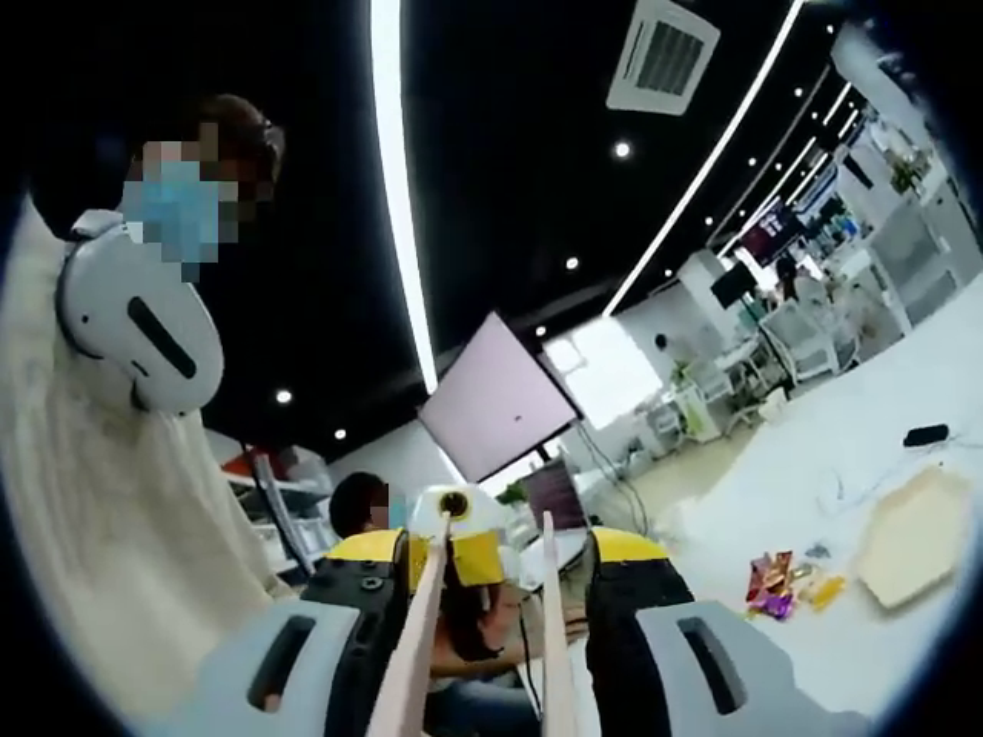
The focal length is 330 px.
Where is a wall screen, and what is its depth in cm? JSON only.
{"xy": [495, 403], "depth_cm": 94.3}
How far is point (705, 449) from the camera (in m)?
3.35
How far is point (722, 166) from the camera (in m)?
3.09
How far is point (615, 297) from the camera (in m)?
5.15
